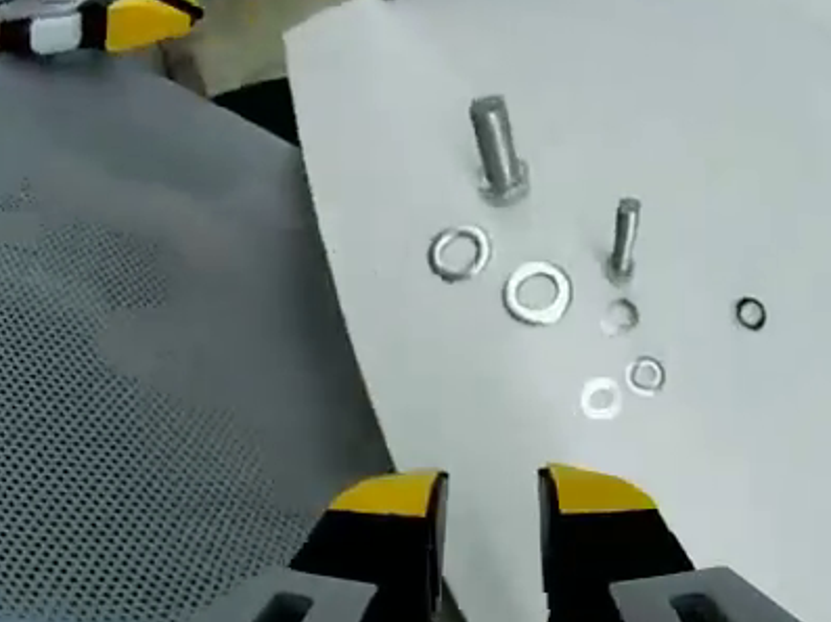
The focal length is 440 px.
Any idea how wide the washer @ <536, 269> is?
a: 36 millimetres
b: 72 millimetres

a

